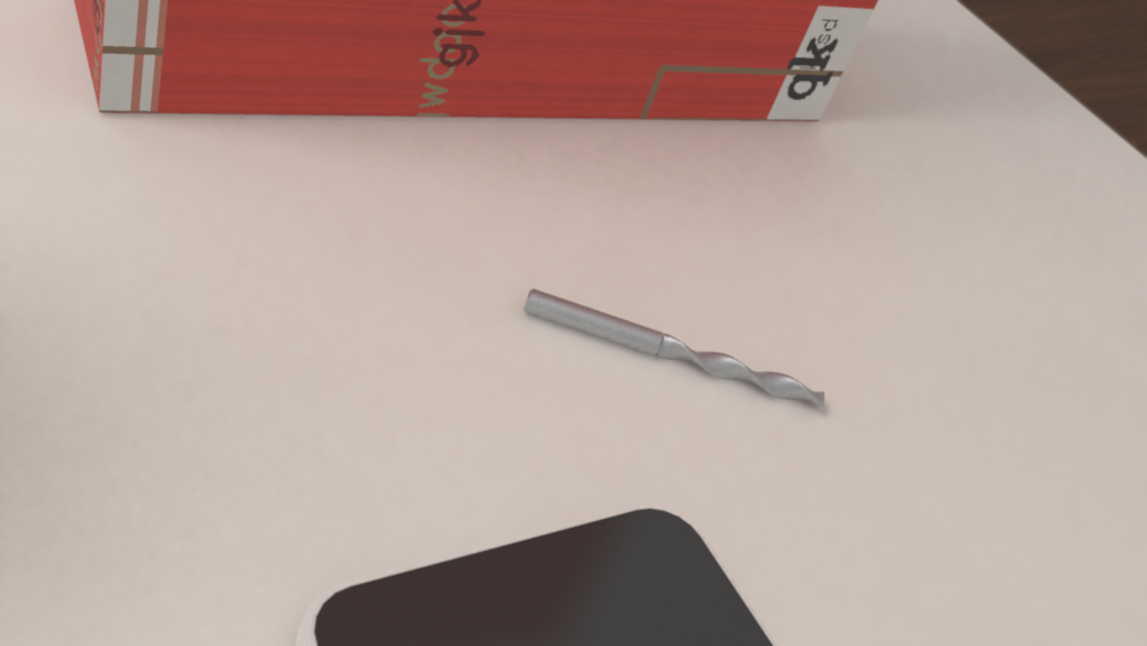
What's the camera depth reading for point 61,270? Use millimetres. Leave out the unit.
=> 252
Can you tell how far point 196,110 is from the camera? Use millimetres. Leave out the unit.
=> 296
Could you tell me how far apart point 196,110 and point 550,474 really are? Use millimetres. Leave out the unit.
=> 120
